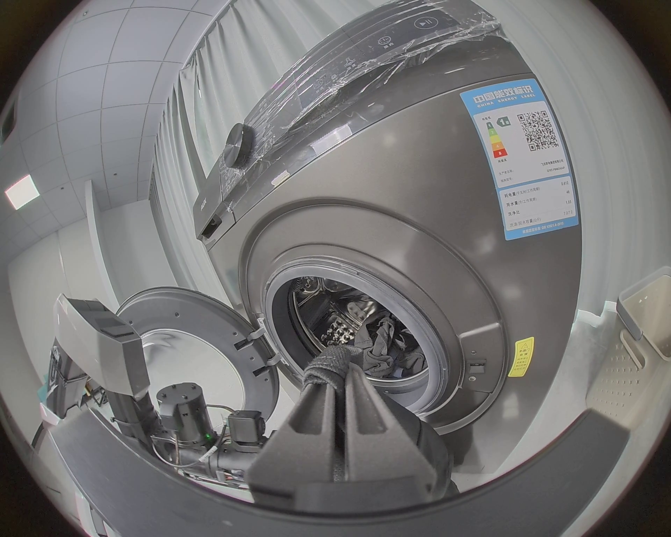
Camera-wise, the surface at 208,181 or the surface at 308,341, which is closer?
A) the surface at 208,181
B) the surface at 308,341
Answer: A
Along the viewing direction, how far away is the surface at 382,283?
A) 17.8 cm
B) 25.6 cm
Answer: A
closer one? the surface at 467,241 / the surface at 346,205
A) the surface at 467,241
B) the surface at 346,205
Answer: A
